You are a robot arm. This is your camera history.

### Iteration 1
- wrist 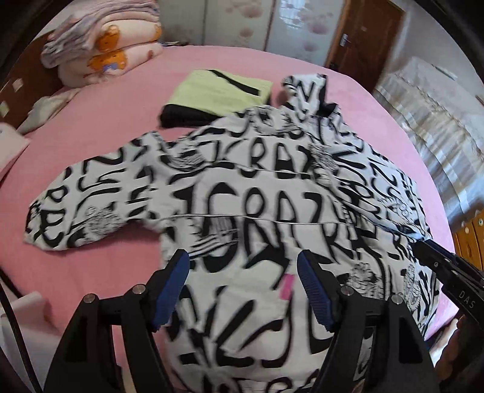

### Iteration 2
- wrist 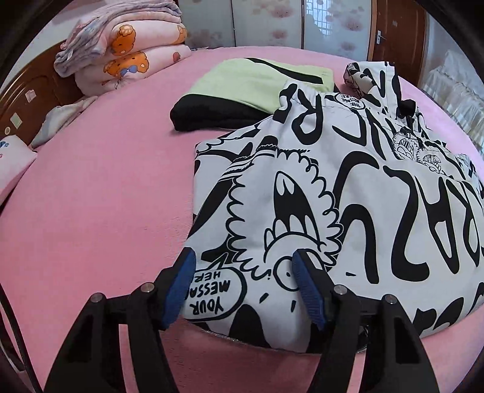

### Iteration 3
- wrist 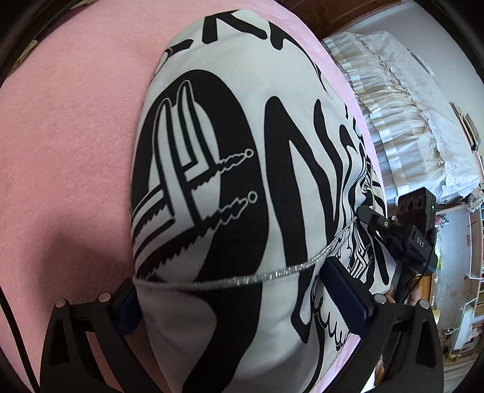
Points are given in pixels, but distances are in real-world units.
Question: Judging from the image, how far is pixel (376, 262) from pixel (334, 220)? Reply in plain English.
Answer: The Euclidean distance from pixel (376, 262) to pixel (334, 220) measures 6.3 inches.

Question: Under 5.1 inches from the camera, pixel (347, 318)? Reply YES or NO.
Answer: YES.

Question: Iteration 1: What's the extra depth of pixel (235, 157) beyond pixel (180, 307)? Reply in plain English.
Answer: Compared with pixel (180, 307), pixel (235, 157) is farther from the lens by 5.5 inches.

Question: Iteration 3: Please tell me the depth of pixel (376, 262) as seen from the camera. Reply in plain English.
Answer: From the lens, pixel (376, 262) is about 6.7 inches away.

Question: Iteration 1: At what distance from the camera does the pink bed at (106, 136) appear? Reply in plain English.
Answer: From the lens, the pink bed at (106, 136) is about 14.0 inches away.

